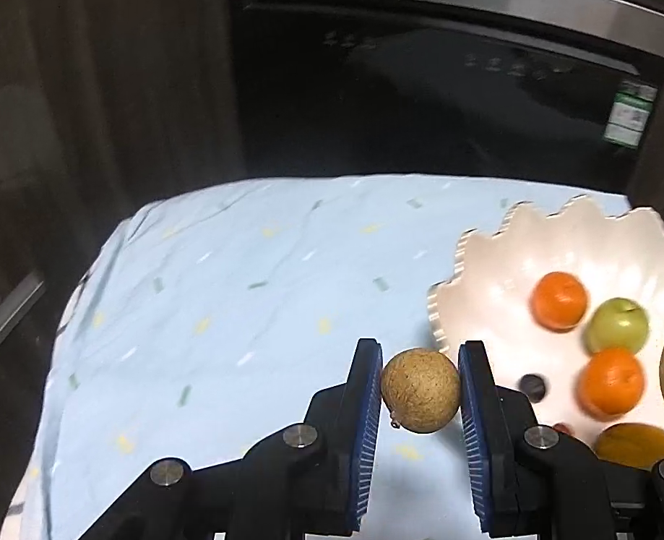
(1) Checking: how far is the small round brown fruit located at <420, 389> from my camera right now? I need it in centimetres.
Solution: 10.5 cm or so.
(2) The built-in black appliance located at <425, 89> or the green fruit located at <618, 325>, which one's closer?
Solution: The green fruit is nearer the lens.
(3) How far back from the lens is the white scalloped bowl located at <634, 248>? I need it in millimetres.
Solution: Approximately 314 mm.
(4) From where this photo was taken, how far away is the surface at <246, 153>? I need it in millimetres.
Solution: It's roughly 735 mm from the lens.
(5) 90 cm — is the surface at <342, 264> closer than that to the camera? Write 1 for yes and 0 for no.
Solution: 1
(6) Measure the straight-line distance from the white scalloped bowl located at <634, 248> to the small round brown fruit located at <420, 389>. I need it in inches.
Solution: It's about 12.5 in.
